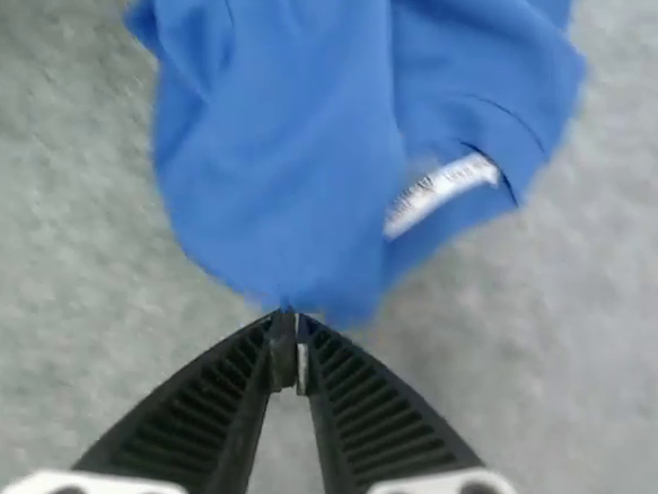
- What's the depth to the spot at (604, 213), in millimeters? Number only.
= 255
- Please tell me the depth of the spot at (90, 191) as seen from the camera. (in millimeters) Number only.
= 169
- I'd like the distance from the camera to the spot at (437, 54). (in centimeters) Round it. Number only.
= 20
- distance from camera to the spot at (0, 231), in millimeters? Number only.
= 160
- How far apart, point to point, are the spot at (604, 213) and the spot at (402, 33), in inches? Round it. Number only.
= 6
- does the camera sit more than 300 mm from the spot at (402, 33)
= no
